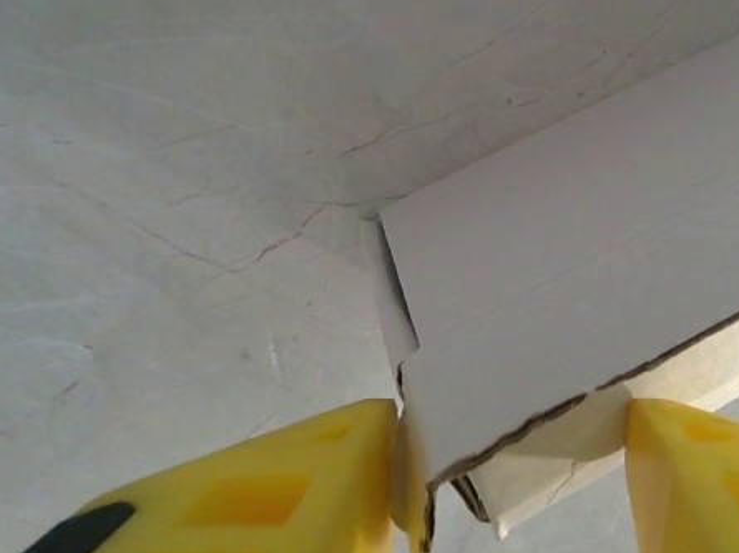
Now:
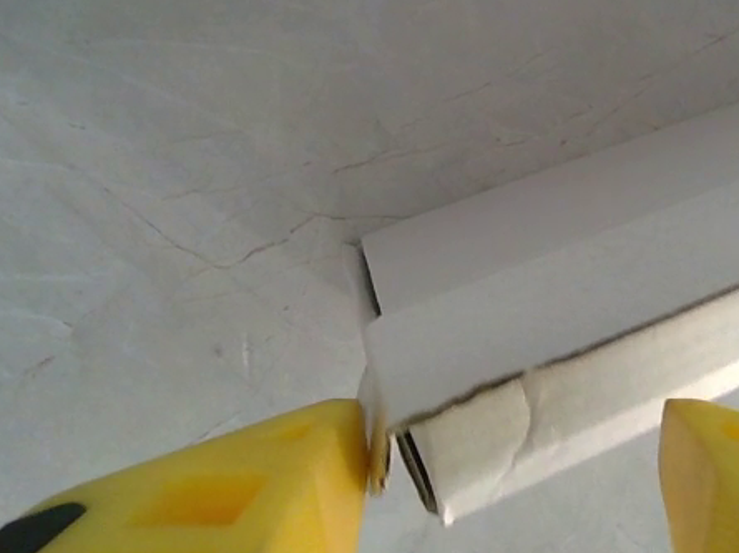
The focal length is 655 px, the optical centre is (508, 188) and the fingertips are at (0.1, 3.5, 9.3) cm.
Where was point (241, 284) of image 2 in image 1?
[259, 285]
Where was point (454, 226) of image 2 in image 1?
[473, 201]
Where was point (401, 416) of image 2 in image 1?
[447, 464]
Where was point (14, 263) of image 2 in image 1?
[22, 292]
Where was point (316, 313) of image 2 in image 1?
[339, 305]
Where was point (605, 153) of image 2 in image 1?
[626, 101]
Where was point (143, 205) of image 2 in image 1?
[144, 216]
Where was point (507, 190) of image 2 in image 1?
[525, 153]
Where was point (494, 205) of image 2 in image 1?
[513, 172]
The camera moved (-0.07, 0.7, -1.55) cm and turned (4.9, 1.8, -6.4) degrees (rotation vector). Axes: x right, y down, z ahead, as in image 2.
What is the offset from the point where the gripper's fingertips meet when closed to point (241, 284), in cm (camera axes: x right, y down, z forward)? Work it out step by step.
Same point in image 1: (259, 285)
Lens distortion: small
Without the rotation = (259, 285) rotated by (-4.9, -1.8, 6.4) degrees = (219, 314)
Disparity in y = 314 - 284 = 30 px
Pixels from centre = 314 - 188 = 126 px
Depth = (focal length * move down - pixels from centre * move ahead) / disparity = (655 * 0.7 - 126 * (-1.55)) / 30 = (458.5 - (-195.3)) / 30 = 653.8 / 30 = 21.8 cm
Right of the camera = (x - centre x) * depth / focal length = (241 - 508) * 21.8 / 655 = -8.9 cm
Down from the camera = (y - centre y) * depth / focal length = (284 - 188) * 21.8 / 655 = 3.2 cm
From the fingertips = (right, down, depth) - fingertips = (-8.9, 3.2, 21.8) - (0.1, 3.5, 9.3) = (-9.0, -0.3, 12.5) cm
Would the fingertips close on that exact spot? no
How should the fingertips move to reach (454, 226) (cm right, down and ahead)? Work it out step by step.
Same point in image 1: (473, 201)
Lens distortion: small
Without the rotation = (473, 201) rotated by (-4.9, -1.8, 6.4) degrees = (448, 252)
Disparity in y = 252 - 226 = 26 px
Pixels from centre = 252 - 188 = 64 px
Depth = (focal length * move down - pixels from centre * move ahead) / disparity = (655 * 0.7 - 64 * (-1.55)) / 26 = (458.5 - (-99.2)) / 26 = 557.7 / 26 = 21.5 cm
Right of the camera = (x - centre x) * depth / focal length = (454 - 508) * 21.5 / 655 = -1.8 cm
Down from the camera = (y - centre y) * depth / focal length = (226 - 188) * 21.5 / 655 = 1.2 cm
From the fingertips = (right, down, depth) - fingertips = (-1.8, 1.2, 21.5) - (0.1, 3.5, 9.3) = (-1.9, -2.3, 12.2) cm
Would the fingertips close on that exact spot? no
